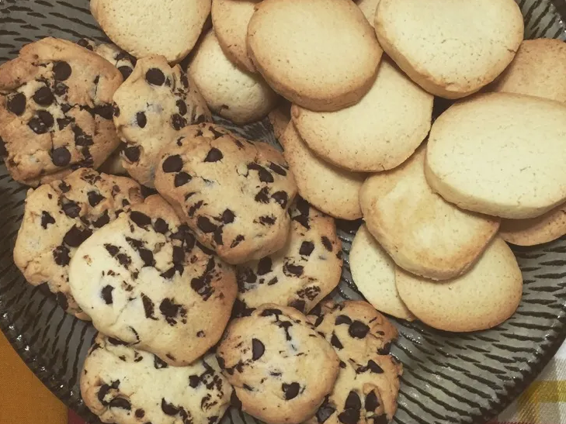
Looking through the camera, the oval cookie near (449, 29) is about 14 in away.
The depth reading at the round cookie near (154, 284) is 14 in.
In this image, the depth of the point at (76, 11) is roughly 15 in.
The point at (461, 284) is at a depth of 15 in.
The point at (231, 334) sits 15 in from the camera.
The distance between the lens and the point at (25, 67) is 15 in.
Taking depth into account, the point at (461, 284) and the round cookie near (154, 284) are 4 in apart.
